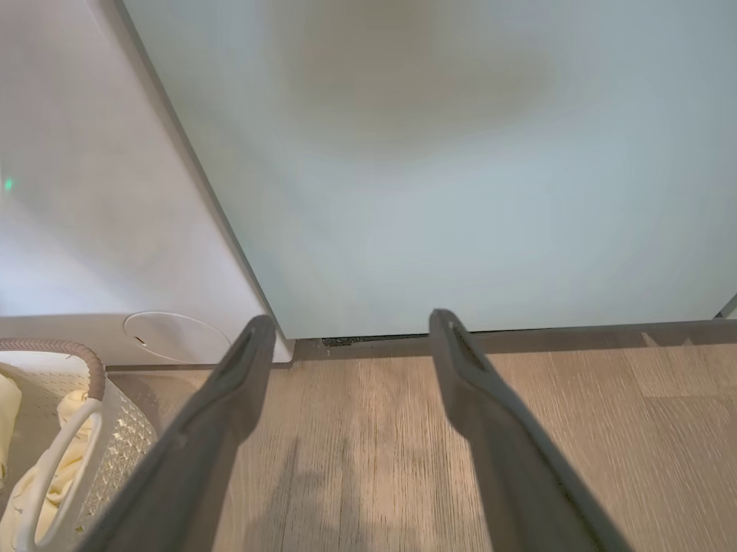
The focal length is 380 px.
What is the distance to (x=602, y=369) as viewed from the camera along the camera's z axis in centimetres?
42.4

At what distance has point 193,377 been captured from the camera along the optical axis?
0.459m

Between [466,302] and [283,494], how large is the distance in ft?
0.848

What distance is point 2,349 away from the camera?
347 mm

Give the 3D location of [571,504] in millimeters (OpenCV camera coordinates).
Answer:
(33, 37, 61)

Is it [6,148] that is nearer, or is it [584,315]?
[6,148]

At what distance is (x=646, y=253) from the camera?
28.6 cm

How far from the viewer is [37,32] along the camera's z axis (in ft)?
0.542

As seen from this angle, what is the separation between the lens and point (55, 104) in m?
0.194

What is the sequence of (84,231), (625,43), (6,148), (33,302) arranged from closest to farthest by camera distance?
(625,43), (6,148), (84,231), (33,302)

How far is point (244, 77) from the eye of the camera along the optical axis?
0.186m

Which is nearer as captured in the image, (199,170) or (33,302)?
(199,170)

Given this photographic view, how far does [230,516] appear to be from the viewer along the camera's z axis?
360 mm

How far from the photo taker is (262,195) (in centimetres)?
24.4

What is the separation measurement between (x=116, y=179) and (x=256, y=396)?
8.59 inches

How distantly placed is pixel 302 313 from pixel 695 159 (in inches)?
11.93

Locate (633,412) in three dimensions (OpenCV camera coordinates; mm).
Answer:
(272, 141, 391)

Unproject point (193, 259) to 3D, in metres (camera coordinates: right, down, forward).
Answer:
(-0.138, -0.013, 0.292)

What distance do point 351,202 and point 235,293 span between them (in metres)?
0.146

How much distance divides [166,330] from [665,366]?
535 millimetres

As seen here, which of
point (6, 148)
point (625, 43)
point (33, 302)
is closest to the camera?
point (625, 43)

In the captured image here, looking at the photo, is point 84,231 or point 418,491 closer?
point 84,231

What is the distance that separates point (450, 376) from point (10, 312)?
1.548ft
